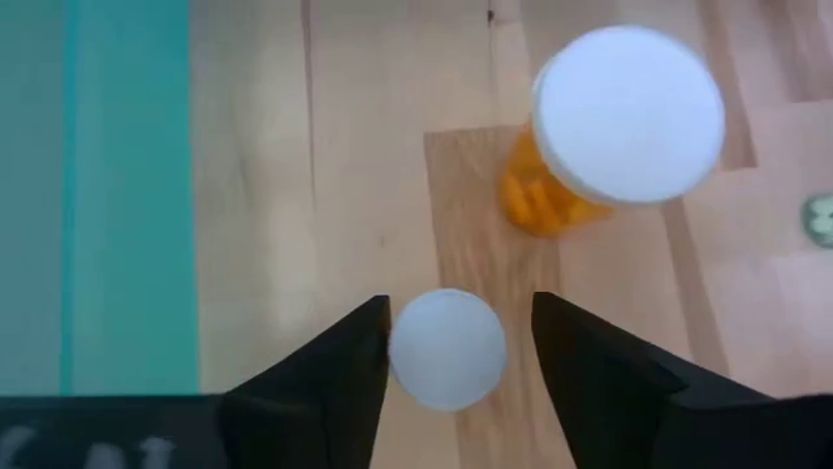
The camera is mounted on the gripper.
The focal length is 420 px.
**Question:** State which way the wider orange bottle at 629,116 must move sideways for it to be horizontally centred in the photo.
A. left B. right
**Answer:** A

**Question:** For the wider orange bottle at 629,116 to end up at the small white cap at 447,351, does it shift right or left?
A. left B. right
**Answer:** A

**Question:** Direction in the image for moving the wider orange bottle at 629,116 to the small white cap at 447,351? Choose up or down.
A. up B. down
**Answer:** B

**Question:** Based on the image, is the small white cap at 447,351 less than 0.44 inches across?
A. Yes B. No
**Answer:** B

